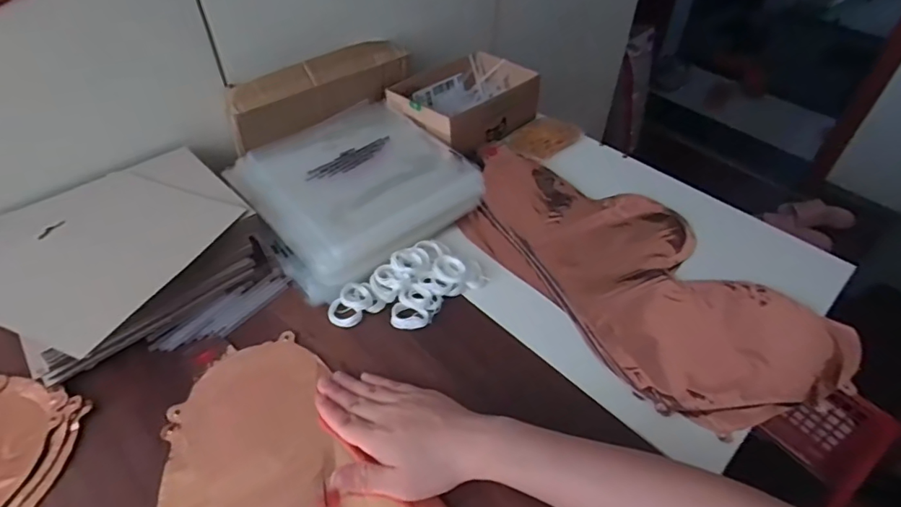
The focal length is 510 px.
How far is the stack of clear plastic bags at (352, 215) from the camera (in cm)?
60.4
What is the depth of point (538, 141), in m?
0.701
